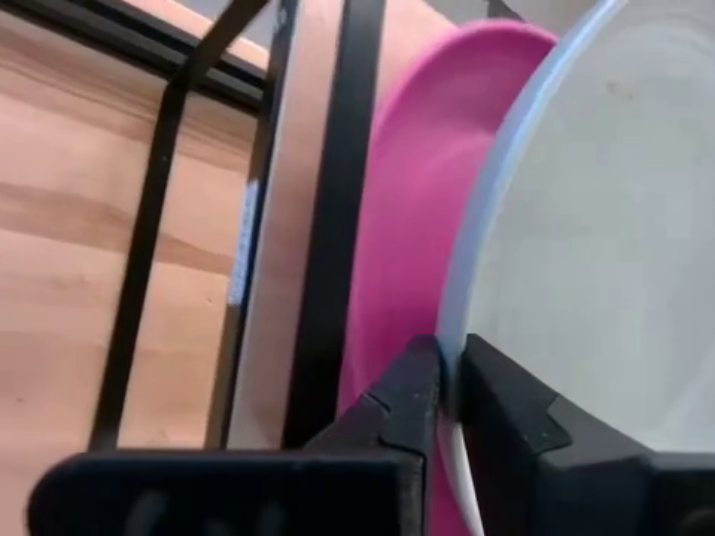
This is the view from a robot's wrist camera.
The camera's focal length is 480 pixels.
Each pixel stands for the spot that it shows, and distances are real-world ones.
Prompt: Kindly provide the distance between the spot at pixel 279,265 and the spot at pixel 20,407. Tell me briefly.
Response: roughly 164 mm

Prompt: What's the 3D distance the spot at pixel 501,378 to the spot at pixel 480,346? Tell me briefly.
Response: They're about 16 mm apart.

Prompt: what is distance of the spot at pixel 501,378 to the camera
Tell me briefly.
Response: Roughly 78 mm.

